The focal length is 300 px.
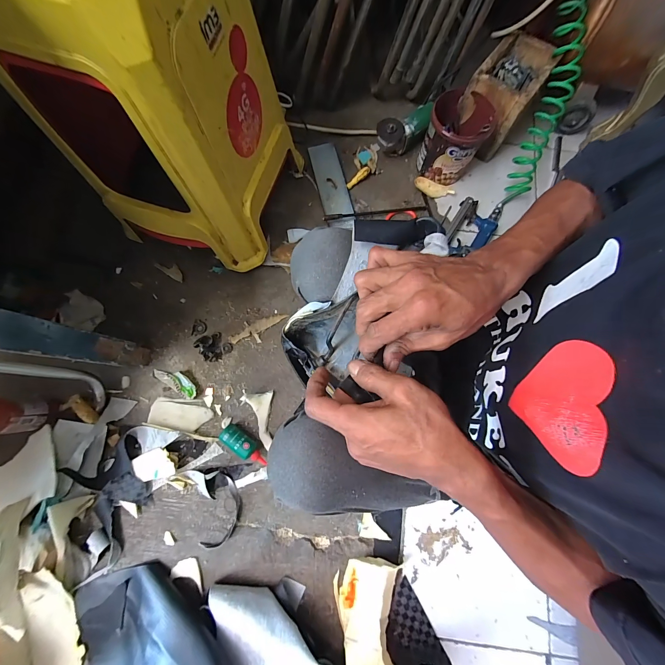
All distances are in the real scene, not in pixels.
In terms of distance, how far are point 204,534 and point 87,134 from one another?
0.742 m

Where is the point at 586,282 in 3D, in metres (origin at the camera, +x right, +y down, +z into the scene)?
(0.210, -0.041, 0.246)

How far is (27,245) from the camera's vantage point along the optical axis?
666 mm

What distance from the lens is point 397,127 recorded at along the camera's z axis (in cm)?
74.7

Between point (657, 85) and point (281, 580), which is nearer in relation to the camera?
point (281, 580)

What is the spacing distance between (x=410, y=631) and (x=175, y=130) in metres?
0.933

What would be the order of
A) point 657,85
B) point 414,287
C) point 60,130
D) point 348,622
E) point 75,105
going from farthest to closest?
point 657,85, point 348,622, point 60,130, point 75,105, point 414,287

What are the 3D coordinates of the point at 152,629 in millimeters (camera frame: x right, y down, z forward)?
(-325, 537, 536)

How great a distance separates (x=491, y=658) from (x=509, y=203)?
3.294 ft

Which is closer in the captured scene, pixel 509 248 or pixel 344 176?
pixel 509 248

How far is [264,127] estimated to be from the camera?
566 mm

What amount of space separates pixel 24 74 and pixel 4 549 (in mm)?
754

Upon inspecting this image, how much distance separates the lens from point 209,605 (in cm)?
56.0

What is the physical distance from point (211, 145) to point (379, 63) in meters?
0.963

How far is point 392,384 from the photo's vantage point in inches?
9.58

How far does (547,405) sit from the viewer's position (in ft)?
0.774

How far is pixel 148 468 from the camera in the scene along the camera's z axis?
613mm

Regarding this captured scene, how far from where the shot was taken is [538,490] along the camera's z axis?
0.262m

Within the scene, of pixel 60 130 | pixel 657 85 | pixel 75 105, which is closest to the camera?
pixel 75 105

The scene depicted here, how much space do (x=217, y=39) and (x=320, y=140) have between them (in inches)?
17.63

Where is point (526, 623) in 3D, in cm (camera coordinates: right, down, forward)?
(37.1, 55.7, 56.9)

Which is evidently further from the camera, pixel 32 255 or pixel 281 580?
pixel 32 255

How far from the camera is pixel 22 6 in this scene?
29.4cm
